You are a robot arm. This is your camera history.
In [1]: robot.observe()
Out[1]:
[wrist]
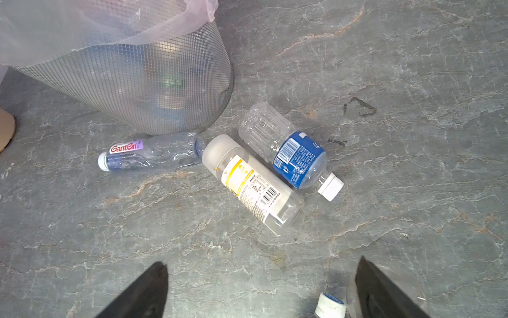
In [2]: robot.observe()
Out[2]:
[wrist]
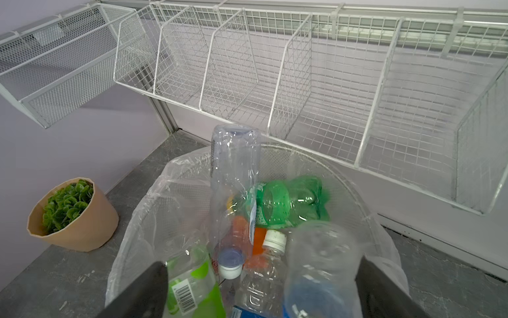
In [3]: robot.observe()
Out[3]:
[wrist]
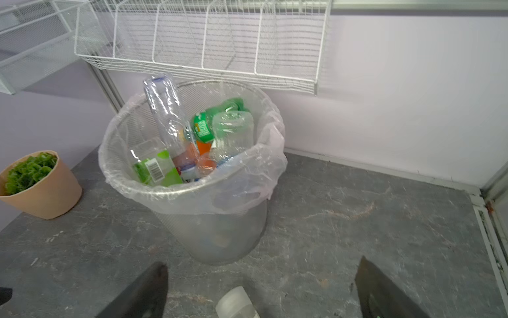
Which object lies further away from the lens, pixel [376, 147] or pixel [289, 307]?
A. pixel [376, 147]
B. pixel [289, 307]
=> A
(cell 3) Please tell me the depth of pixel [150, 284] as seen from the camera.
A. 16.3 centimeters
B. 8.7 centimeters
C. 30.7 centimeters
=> B
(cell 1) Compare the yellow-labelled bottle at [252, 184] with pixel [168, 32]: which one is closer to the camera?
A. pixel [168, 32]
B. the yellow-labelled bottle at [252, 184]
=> A
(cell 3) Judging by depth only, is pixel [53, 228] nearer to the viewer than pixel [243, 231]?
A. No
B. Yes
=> A
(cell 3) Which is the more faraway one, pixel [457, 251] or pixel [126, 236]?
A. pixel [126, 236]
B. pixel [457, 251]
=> A
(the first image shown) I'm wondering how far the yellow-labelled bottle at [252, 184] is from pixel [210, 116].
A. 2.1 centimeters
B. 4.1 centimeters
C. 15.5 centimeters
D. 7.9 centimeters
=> C
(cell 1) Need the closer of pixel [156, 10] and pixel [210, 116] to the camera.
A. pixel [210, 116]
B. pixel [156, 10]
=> B
